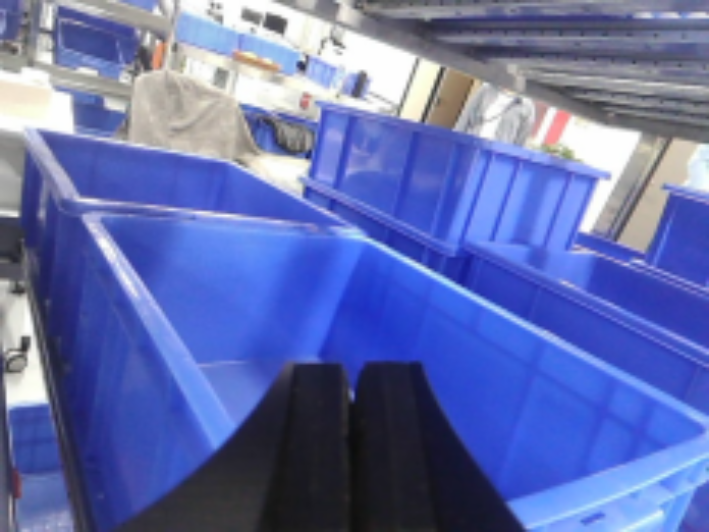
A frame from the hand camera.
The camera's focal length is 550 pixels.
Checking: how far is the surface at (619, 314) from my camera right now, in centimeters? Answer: 63.0 centimetres.
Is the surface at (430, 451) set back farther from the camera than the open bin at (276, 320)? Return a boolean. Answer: False
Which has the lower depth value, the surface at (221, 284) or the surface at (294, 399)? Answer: The surface at (294, 399).
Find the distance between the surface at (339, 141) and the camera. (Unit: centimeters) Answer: 104.4 centimetres.
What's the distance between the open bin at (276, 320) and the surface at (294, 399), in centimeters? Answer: 55.2 centimetres.
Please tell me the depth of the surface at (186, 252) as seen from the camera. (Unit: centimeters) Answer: 55.5 centimetres.
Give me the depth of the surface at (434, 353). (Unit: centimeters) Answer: 57.0 centimetres.
